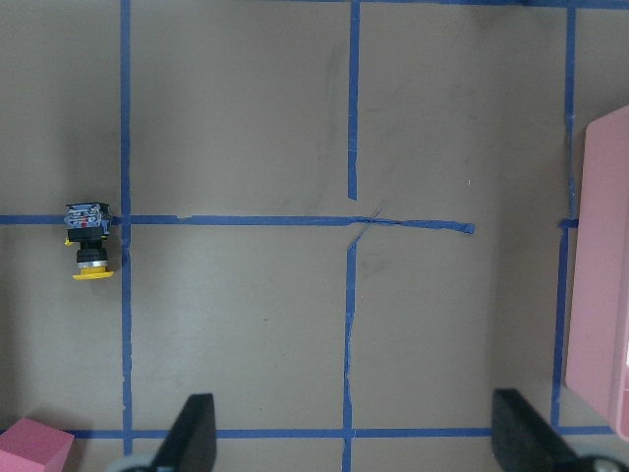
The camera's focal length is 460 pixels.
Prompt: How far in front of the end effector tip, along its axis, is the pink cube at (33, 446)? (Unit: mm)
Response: 276

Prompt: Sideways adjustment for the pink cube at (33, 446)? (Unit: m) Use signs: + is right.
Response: -0.300

